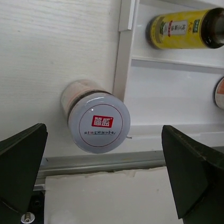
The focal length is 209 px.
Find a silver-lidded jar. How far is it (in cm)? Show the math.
Position in the image: (98, 122)
Endpoints: (68, 125), (123, 104)
Apparent size = sqrt((123 - 68)^2 + (125 - 104)^2) = 59 px
Physical size: about 5.7 cm
Depth = focal length * physical size / apparent size = 209 * 5.7 / 59 = 20.2 cm
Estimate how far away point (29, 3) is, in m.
0.236
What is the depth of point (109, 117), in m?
0.201
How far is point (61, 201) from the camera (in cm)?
31.2
